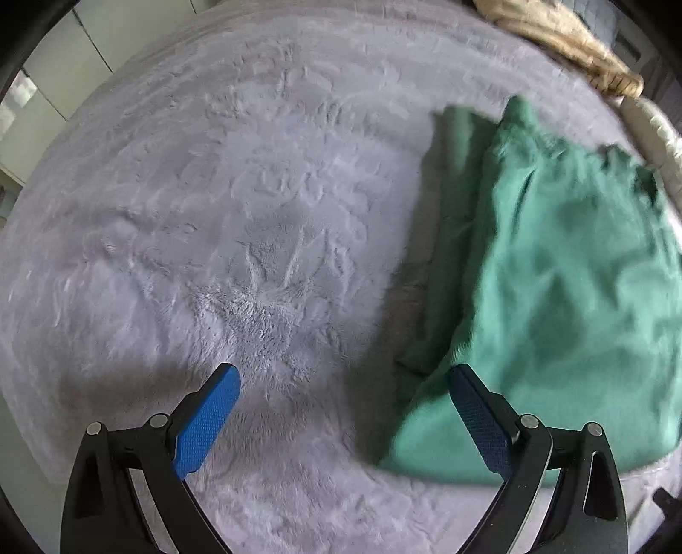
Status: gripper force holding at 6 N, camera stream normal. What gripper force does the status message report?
6 N

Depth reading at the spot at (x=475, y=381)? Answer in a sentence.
Its depth is about 8.9 cm.

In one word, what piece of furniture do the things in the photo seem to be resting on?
Bed

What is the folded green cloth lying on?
A grey textured bedspread

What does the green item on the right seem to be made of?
Soft fabric

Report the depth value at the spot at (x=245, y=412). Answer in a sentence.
I'd estimate 12.5 cm.

